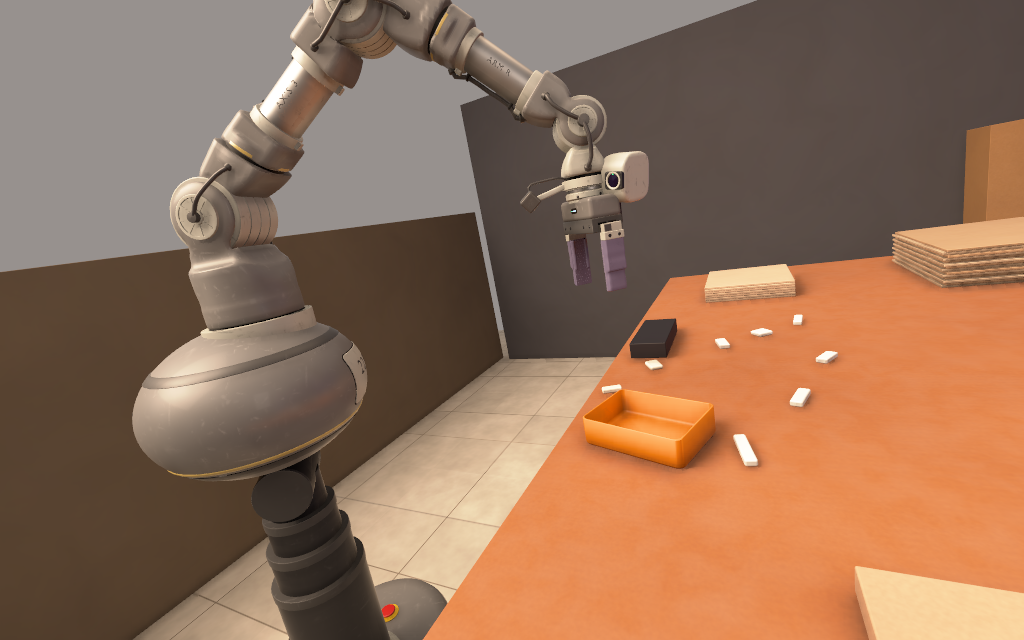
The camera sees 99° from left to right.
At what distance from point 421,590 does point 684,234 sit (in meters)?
2.434

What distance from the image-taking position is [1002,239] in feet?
3.520

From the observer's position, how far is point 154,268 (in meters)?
1.534

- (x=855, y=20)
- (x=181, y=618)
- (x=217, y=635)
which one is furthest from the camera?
(x=855, y=20)

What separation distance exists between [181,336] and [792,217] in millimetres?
2985

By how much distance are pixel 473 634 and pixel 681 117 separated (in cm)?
282.2

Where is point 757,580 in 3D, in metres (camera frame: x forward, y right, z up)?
(0.403, 0.225, -0.239)

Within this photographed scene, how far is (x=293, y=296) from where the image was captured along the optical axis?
0.710 m

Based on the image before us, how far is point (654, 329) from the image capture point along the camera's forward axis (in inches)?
42.56

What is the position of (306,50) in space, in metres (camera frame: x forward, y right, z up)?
(0.583, -0.273, 0.358)

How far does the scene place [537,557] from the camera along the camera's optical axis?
479mm

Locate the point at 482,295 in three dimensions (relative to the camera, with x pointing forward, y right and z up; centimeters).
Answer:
(343.2, -23.1, 19.2)

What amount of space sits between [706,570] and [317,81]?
75.4 cm

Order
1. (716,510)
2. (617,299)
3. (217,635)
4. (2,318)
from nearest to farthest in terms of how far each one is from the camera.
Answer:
1. (716,510)
2. (2,318)
3. (217,635)
4. (617,299)

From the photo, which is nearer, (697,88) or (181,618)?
(181,618)

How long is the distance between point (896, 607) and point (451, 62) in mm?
723

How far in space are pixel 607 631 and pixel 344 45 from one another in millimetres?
753

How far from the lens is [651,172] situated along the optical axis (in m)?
2.728

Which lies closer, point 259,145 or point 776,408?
point 259,145

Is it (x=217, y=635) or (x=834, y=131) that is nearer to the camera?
(x=217, y=635)

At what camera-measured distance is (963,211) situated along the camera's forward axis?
2118 mm

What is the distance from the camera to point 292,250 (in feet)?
6.589

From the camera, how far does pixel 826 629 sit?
1.146ft
